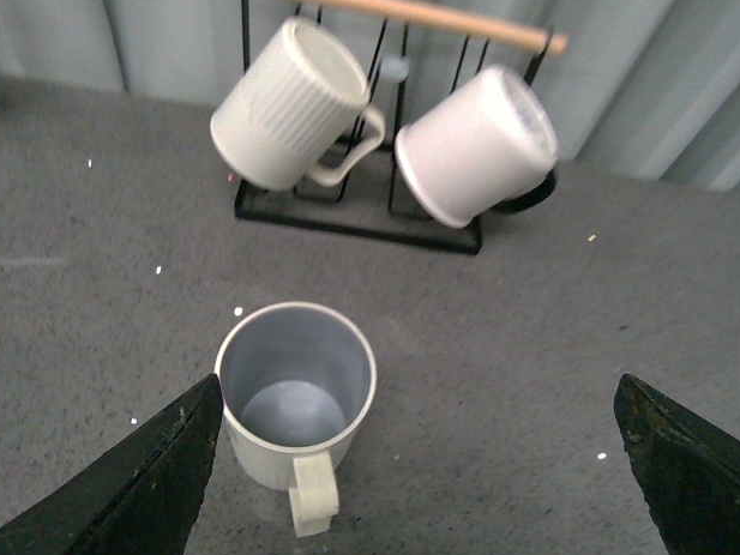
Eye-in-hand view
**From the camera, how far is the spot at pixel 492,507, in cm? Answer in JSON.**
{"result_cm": 30.6}

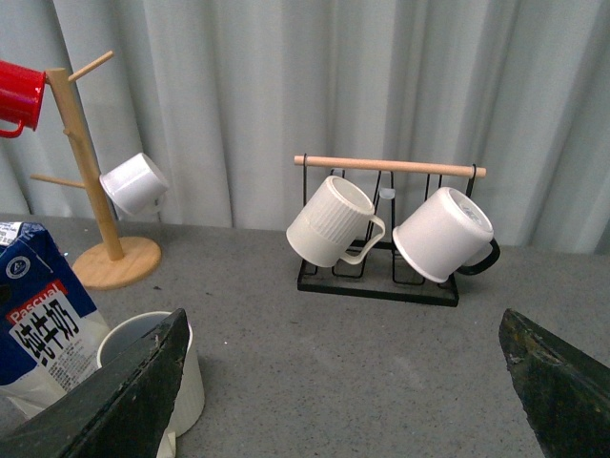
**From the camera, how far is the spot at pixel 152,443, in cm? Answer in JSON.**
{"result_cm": 8.1}

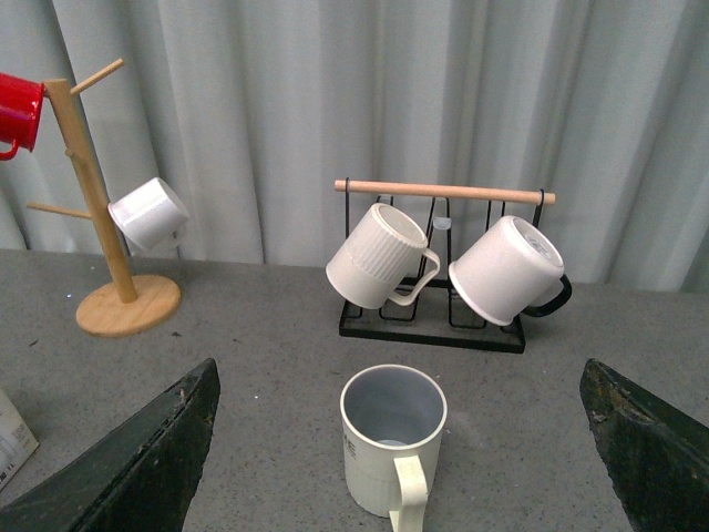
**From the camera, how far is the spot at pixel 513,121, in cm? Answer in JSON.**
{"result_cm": 56.9}

